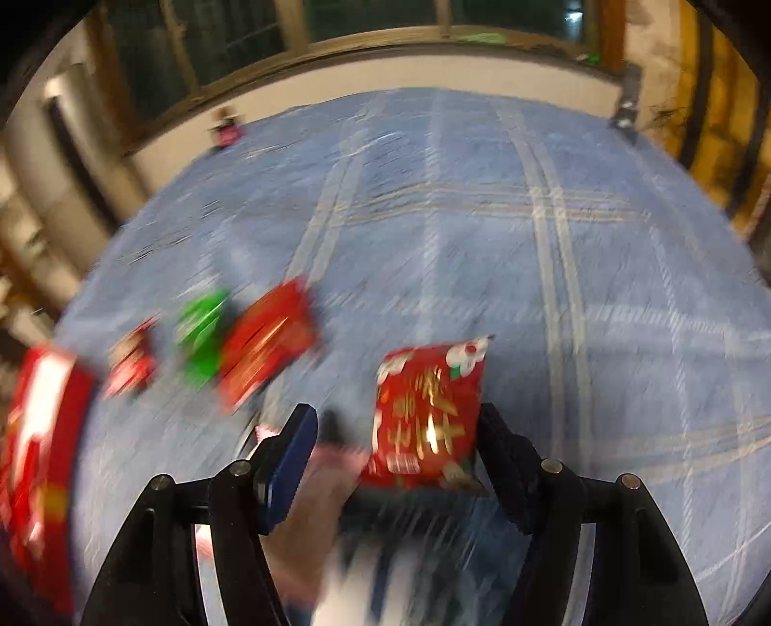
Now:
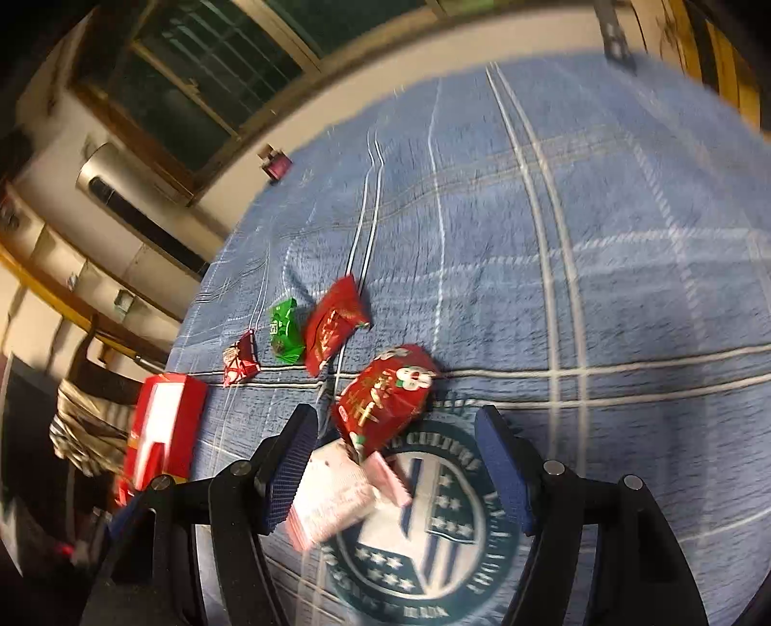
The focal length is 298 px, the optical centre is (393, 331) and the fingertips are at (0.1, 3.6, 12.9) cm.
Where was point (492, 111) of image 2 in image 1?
[506, 141]
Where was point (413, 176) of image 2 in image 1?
[398, 182]
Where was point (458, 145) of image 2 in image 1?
[460, 163]
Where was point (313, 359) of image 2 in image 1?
[237, 382]
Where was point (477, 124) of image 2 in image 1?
[487, 149]
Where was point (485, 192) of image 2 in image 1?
[488, 224]
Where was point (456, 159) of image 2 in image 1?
[456, 178]
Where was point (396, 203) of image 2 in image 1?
[372, 206]
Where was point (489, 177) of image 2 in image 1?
[496, 209]
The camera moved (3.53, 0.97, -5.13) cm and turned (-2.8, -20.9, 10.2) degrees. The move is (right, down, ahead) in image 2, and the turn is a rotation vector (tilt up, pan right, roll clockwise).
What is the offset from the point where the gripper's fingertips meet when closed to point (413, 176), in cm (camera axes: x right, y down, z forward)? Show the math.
In image 1: (398, 182)
Lens distortion: significant, but it mostly cancels in the depth
Corrected for the turn = (398, 182) rotated by (2.8, 20.9, -10.2) degrees = (482, 145)
Disparity in x = 482 − 413 = 69 px
Pixels from centre = 482 − 393 = 89 px
Depth = (focal length × move right − pixels from centre × move ahead) / disparity = (298 × 3.53 − 89 × (-5.13)) / 69 = (1051.94 − (-456.57)) / 69 = 1508.51 / 69 = 21.9 cm
Right of the camera ≈ 1.6 cm
Down from the camera ≈ -12.7 cm
Offset = (right, down, depth) − fingertips = (1.6, -12.7, 21.9) − (0.1, 3.6, 12.9) = (1.5, -16.3, 9.0) cm
Is that point where the fingertips would close? no
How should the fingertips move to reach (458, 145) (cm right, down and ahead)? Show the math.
In image 1: (460, 163)
Lens distortion: significant, but it mostly cancels in the depth
Corrected for the turn = (460, 163) rotated by (2.8, 20.9, -10.2) degrees = (553, 94)
Disparity in x = 553 − 458 = 95 px
Pixels from centre = 553 − 393 = 160 px
Depth = (focal length × move right − pixels from centre × move ahead) / disparity = (298 × 3.53 − 160 × (-5.13)) / 95 = (1051.94 − (-820.8)) / 95 = 1872.74 / 95 = 19.7 cm
Right of the camera ≈ 5.1 cm
Down from the camera ≈ -14.7 cm
Offset = (right, down, depth) − fingertips = (5.1, -14.7, 19.7) − (0.1, 3.6, 12.9) = (5.0, -18.3, 6.8) cm
Is that point where the fingertips would close? no
